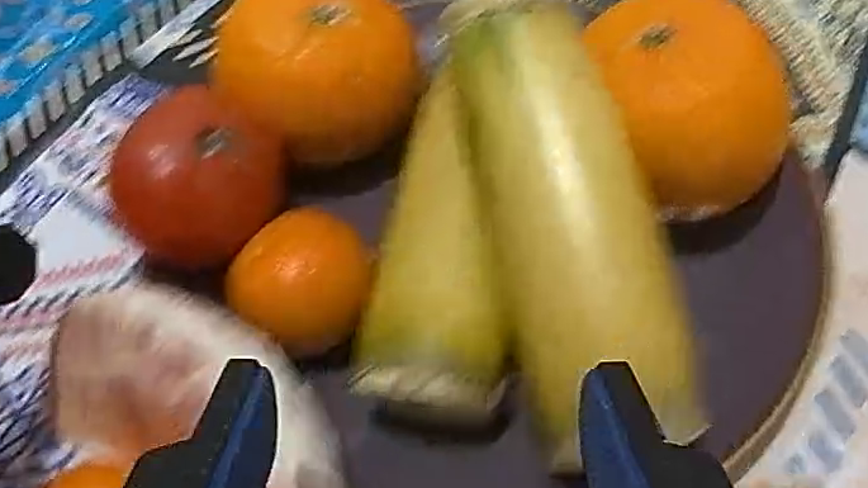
direction to move the dark round plate at pixel (774, 268) to reach the small mandarin, left or right: left
In this photo, the way the dark round plate at pixel (774, 268) must go, left or right, to reach the red tomato at pixel (194, 175) is left.
Given the location of the dark round plate at pixel (774, 268), the move that brings the peeled grapefruit-like fruit at pixel (178, 369) there in camera terms is 15 centimeters right, 2 centimeters up and 4 centimeters forward.
Along the image's vertical axis, the dark round plate at pixel (774, 268) is displaced from the red tomato at pixel (194, 175) in this direction: down.
The peeled grapefruit-like fruit at pixel (178, 369) is the target; the vertical direction the small mandarin needs to travel in the image is down.
